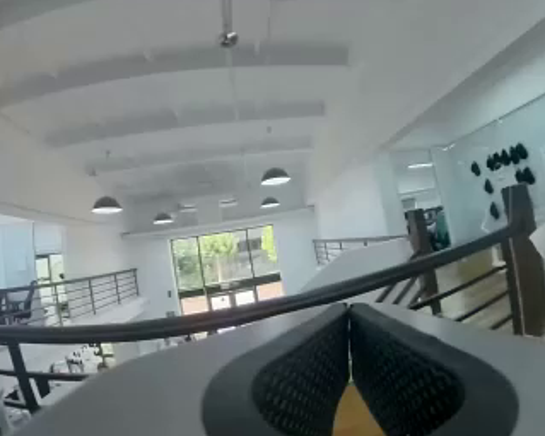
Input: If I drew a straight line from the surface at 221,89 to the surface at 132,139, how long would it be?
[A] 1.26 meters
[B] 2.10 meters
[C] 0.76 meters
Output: B
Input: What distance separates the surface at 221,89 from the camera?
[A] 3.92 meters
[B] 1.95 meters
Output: A
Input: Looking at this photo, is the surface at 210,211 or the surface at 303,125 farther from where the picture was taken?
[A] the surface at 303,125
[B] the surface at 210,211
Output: B
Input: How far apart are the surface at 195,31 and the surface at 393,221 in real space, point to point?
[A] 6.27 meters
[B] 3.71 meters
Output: B
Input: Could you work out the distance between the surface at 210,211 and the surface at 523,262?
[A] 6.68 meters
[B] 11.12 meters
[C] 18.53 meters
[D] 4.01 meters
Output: A
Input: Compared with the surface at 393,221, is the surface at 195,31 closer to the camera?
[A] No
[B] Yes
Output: B
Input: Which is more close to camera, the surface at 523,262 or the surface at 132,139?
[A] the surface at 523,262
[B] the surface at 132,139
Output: A
